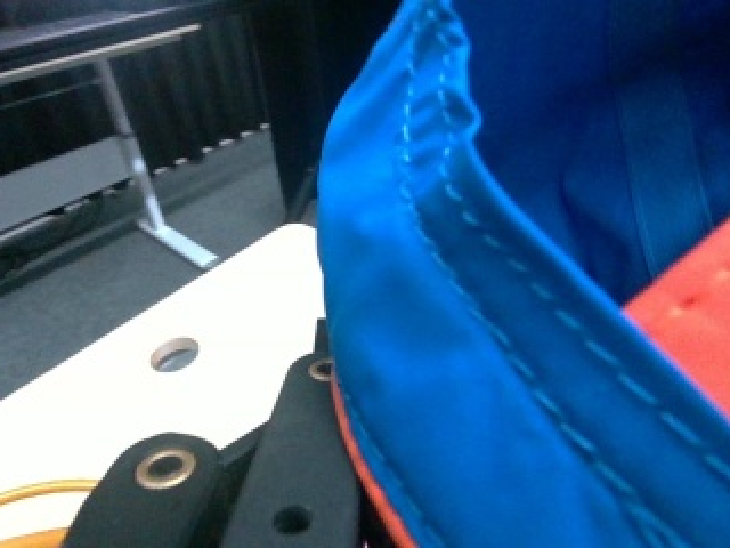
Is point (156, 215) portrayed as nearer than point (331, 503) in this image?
No

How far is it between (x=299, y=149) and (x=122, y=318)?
0.749 metres

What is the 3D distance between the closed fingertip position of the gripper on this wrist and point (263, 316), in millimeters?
424

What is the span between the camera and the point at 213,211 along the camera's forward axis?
78.36 inches

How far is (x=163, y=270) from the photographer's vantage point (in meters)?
1.667

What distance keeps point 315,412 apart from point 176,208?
2.113 meters

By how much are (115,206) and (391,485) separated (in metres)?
2.287

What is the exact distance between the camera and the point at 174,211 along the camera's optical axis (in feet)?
6.602

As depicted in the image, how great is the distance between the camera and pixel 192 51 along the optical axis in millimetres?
2129

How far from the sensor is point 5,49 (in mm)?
908

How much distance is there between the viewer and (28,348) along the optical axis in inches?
54.79

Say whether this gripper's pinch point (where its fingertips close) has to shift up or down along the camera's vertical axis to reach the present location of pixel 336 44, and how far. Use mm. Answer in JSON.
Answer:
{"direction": "up", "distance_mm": 627}

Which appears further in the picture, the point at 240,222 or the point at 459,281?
the point at 240,222

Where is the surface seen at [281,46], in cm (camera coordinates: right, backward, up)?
(-22.8, -134.1, 62.0)

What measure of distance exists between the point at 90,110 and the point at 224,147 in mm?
790

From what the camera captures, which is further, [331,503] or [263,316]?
[263,316]

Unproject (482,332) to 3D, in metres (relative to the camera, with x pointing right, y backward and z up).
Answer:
(0.015, -0.062, -0.007)

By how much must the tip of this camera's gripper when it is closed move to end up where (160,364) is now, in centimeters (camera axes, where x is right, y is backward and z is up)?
(-20.3, -35.9, -8.0)

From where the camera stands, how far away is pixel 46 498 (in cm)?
36.4

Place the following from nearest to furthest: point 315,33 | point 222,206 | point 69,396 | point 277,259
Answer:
1. point 69,396
2. point 277,259
3. point 315,33
4. point 222,206

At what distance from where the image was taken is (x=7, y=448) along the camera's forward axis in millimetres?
401

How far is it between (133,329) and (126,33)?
0.885 m

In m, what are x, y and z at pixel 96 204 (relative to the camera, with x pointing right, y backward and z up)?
(-1.141, -2.053, 0.296)

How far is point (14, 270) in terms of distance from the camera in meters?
1.724

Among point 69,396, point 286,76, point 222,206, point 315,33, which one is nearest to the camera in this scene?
point 69,396

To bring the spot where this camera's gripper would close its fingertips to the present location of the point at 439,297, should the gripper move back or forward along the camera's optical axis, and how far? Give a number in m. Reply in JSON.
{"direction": "back", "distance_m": 0.048}
